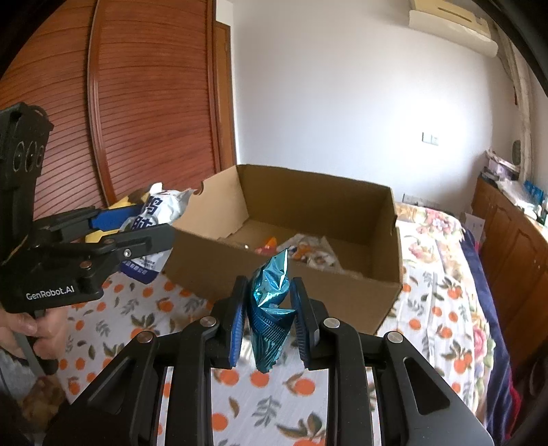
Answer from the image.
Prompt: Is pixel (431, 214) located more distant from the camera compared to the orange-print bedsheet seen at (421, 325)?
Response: Yes

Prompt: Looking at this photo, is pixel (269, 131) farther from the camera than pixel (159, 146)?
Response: Yes

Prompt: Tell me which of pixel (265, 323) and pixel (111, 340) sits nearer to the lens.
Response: pixel (265, 323)

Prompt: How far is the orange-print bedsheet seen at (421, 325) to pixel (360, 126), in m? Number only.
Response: 1.793

